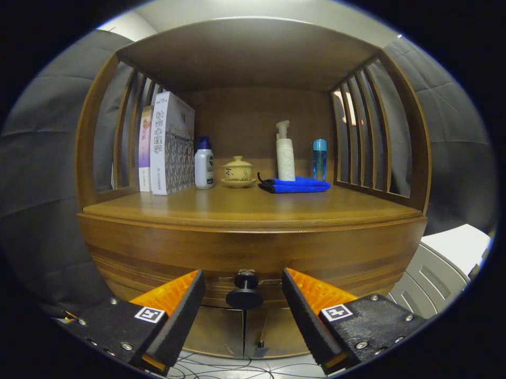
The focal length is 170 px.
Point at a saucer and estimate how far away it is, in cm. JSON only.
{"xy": [233, 184], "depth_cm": 38.7}
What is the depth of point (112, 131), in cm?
24.8
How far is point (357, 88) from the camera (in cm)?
27.2
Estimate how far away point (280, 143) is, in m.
0.41
